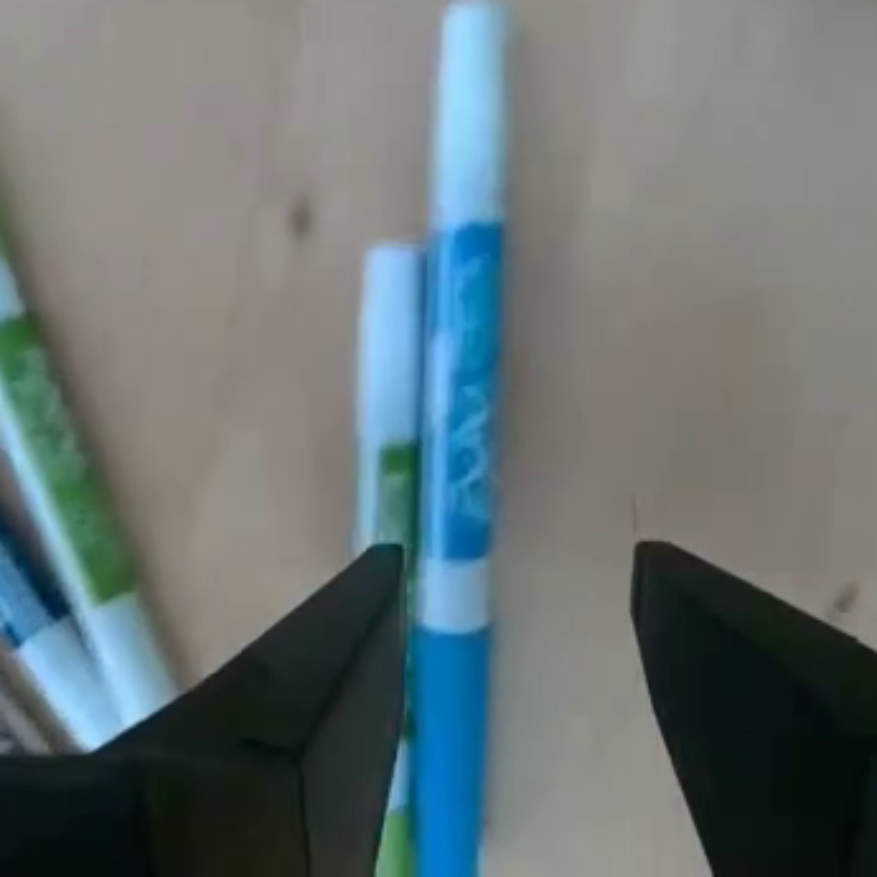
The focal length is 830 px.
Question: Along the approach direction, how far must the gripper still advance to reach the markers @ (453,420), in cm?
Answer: approx. 0.9 centimeters

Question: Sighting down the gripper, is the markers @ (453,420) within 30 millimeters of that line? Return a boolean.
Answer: true

